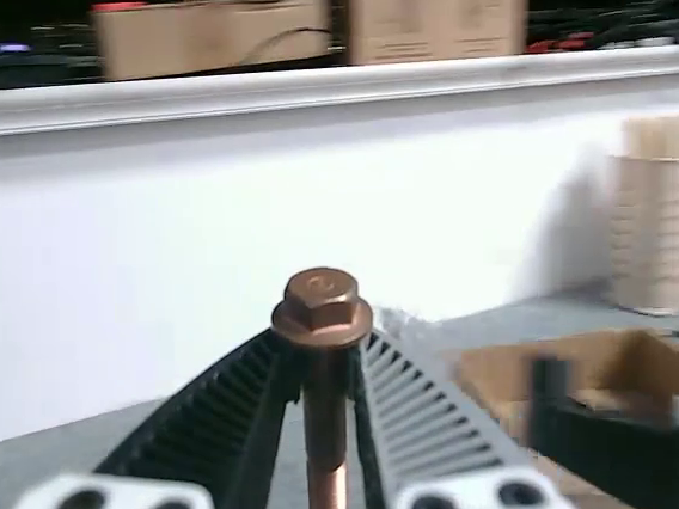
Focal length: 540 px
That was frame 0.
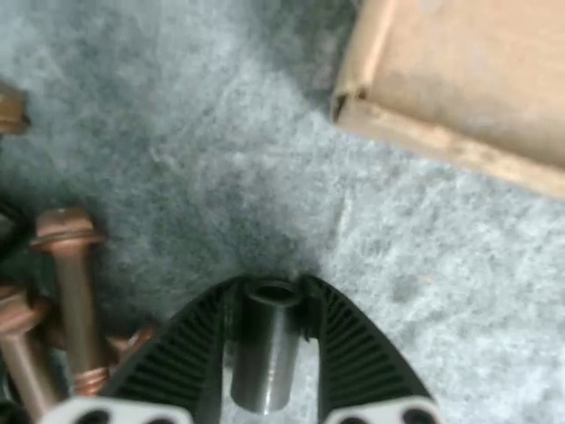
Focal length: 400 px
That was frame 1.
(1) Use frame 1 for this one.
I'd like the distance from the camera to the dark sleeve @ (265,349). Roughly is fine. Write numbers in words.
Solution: eleven centimetres
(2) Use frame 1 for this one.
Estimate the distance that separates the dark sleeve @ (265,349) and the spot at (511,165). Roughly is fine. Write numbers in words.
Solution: seven centimetres
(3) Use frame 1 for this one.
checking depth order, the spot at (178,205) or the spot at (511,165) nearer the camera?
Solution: the spot at (511,165)
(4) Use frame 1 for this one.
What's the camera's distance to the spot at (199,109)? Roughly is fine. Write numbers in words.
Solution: eleven centimetres
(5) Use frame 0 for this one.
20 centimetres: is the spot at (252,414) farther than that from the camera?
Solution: no
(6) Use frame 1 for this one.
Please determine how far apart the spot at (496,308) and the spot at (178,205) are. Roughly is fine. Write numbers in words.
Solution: ten centimetres
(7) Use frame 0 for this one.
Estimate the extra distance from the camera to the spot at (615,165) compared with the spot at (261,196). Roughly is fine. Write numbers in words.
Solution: nine centimetres
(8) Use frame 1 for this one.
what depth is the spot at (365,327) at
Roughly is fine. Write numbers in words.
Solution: ten centimetres
